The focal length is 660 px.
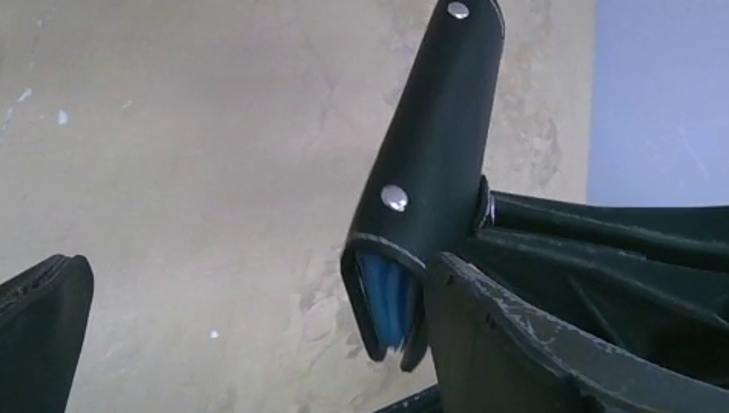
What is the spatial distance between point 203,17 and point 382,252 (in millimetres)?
259

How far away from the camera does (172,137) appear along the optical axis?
0.37 m

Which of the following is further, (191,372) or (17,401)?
(191,372)

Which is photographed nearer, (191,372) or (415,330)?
(415,330)

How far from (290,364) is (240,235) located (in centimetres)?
10.6

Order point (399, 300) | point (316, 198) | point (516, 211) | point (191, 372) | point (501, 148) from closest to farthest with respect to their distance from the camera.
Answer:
point (399, 300) → point (516, 211) → point (191, 372) → point (316, 198) → point (501, 148)

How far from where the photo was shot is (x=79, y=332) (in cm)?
13.7

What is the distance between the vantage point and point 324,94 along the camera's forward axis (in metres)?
0.45

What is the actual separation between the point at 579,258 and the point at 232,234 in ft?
0.81

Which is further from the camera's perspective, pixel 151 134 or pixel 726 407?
pixel 151 134

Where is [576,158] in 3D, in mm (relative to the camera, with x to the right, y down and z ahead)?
(235, -55, 768)

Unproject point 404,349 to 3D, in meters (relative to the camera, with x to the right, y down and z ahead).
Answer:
(0.011, 0.041, 0.197)

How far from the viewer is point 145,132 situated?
0.35 meters

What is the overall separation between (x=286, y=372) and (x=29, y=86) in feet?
0.84

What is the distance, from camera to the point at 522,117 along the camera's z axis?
666 millimetres

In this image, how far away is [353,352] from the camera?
1.683 feet

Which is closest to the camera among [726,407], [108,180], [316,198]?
[726,407]

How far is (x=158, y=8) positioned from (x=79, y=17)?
4.8 cm

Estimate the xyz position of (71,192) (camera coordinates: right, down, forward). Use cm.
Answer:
(-15.1, -0.7, 32.4)

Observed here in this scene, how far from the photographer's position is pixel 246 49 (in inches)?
15.64

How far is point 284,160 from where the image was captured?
17.10 inches

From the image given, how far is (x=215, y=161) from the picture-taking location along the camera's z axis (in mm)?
392

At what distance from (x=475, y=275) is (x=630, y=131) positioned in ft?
2.34
